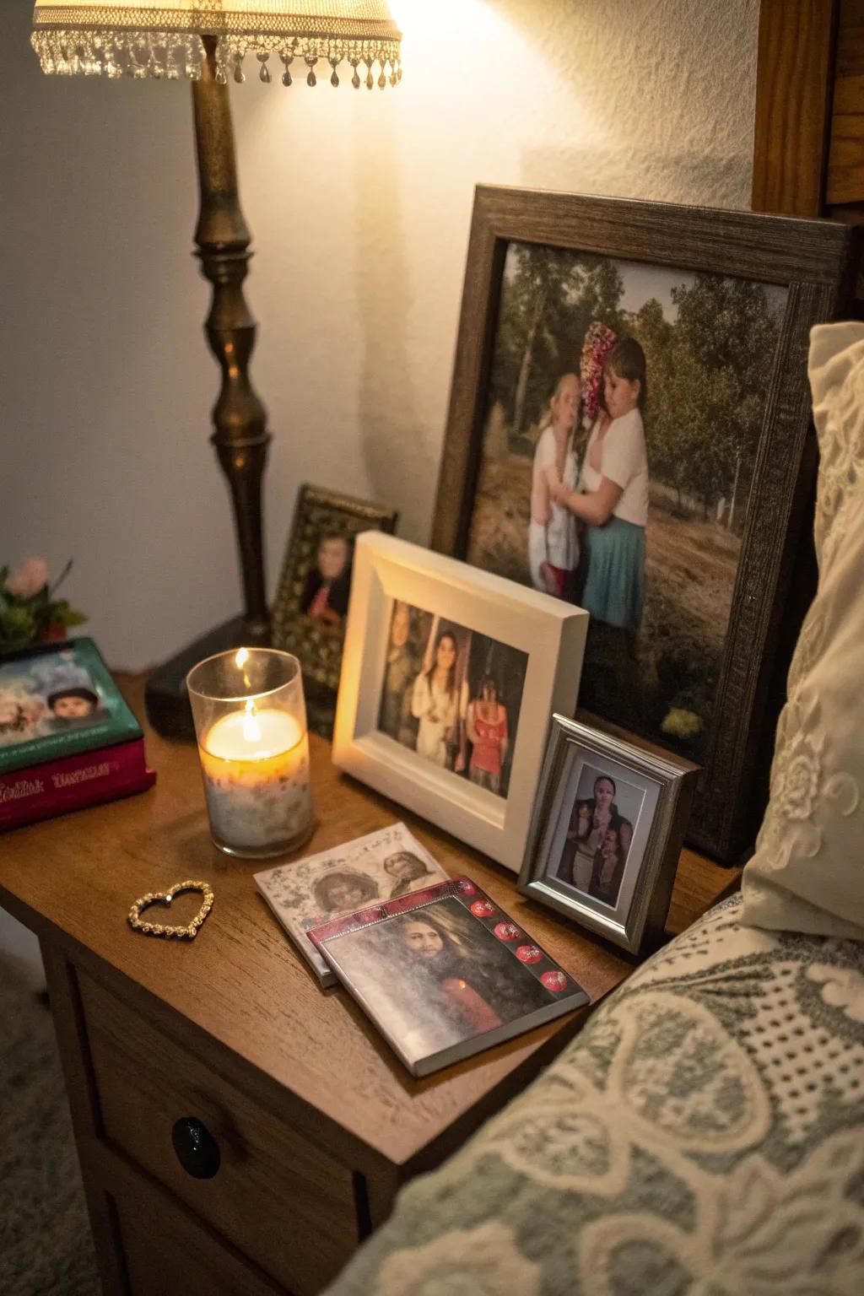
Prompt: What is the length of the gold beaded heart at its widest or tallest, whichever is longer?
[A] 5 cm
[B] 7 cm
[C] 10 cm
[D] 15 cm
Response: [A]

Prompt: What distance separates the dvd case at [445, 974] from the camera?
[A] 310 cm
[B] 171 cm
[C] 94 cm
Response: [C]

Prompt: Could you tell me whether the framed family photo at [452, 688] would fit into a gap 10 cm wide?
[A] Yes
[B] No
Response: [B]

